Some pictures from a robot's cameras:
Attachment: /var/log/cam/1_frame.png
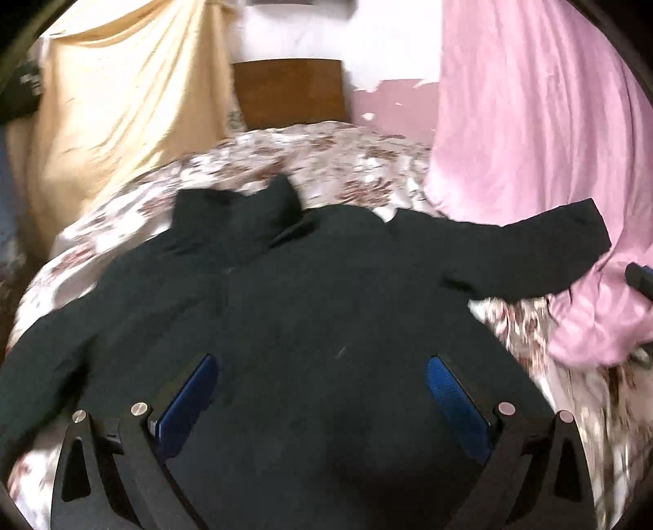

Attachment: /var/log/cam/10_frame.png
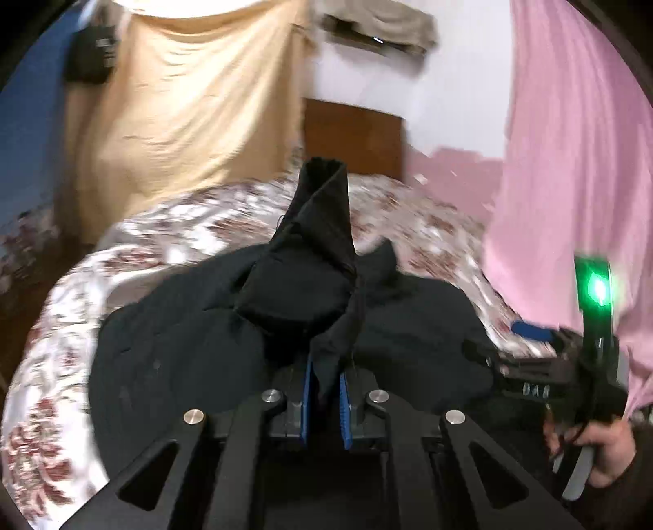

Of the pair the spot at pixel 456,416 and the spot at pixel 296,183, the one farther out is the spot at pixel 296,183.
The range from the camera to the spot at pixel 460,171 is 110.1 cm.
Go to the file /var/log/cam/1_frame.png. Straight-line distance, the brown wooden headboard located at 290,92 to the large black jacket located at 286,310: 149.7 cm.
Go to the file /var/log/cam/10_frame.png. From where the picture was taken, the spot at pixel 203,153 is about 88.8 cm away.
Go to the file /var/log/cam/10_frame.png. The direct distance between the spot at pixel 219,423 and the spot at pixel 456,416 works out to 7.2 cm.
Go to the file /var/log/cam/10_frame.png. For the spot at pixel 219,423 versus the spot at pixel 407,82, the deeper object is the spot at pixel 407,82.
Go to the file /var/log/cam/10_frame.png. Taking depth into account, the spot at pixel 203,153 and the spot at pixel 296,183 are 47.4 cm apart.
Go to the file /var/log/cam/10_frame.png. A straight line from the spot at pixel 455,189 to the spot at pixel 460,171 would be 10.7 cm long.
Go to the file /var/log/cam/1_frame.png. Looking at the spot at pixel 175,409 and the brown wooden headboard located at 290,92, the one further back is the brown wooden headboard located at 290,92.
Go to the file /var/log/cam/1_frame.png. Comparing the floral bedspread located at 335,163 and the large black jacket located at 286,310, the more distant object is the floral bedspread.
